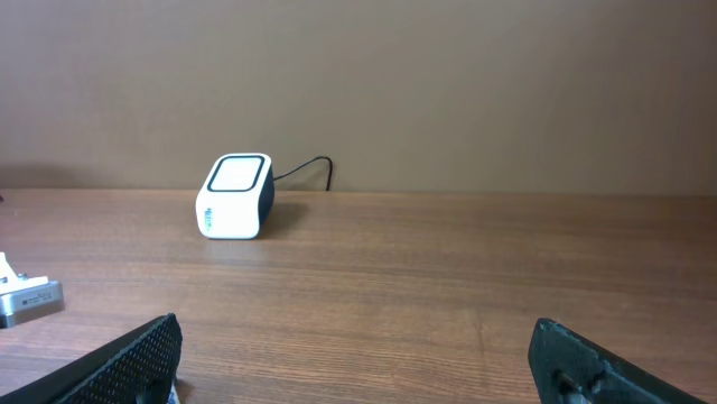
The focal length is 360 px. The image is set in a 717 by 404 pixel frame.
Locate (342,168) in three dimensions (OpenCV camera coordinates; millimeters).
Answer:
(-22, -55, 630)

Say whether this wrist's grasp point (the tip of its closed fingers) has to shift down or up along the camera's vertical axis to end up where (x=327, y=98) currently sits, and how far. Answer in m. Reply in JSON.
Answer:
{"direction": "up", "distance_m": 0.198}

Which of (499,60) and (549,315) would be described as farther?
(499,60)

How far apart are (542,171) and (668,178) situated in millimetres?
187

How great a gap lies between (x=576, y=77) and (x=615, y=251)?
249 millimetres

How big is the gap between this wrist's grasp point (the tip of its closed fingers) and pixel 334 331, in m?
0.27

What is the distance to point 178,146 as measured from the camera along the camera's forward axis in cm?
65.6

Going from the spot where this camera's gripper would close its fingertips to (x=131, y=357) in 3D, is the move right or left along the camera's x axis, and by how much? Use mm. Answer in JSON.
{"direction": "left", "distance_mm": 46}

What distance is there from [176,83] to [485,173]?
0.54 meters

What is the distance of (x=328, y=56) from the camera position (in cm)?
55.1

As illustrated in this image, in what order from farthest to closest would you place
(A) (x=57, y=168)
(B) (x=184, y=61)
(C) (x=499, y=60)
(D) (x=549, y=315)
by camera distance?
(A) (x=57, y=168)
(B) (x=184, y=61)
(C) (x=499, y=60)
(D) (x=549, y=315)

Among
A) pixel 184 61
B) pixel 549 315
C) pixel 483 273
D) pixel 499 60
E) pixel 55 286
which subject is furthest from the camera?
pixel 184 61

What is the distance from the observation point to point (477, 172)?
59.9 cm

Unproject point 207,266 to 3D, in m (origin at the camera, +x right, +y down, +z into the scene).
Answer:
(-0.184, 0.082, 0.453)

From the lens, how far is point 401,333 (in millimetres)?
339

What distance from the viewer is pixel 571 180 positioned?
1.912ft

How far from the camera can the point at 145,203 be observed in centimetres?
63.3

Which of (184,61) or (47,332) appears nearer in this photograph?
(47,332)

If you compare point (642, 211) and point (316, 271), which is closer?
point (316, 271)

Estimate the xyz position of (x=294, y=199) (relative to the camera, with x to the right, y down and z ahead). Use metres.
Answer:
(-0.104, -0.003, 0.622)

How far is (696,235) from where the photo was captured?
0.47m

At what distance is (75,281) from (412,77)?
1.713 ft

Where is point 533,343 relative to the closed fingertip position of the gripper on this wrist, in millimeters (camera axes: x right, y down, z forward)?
(46, 2, -1)

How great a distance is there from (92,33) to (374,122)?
482 millimetres

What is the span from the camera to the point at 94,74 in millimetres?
617

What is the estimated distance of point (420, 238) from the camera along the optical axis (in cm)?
49.1

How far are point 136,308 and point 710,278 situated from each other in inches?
24.37
